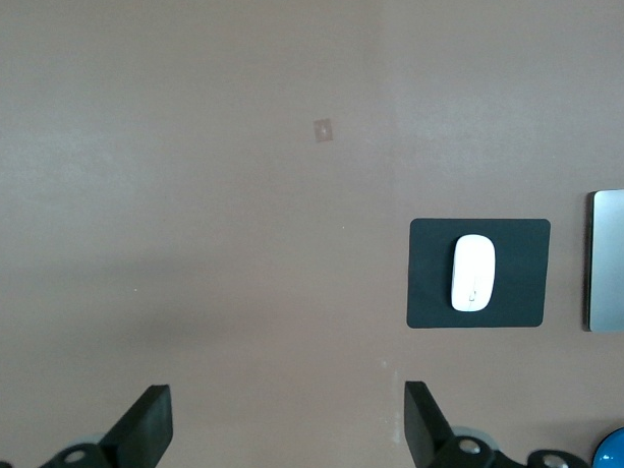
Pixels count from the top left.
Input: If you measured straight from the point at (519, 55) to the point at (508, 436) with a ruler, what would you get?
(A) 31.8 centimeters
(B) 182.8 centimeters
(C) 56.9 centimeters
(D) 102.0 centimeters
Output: C
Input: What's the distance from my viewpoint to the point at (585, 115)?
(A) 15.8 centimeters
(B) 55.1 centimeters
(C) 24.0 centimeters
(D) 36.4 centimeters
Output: B
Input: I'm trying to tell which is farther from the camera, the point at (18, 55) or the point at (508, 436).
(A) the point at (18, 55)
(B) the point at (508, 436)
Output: B
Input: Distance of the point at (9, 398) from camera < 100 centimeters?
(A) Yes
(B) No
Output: A
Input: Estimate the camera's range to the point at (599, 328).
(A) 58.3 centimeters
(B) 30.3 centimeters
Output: A
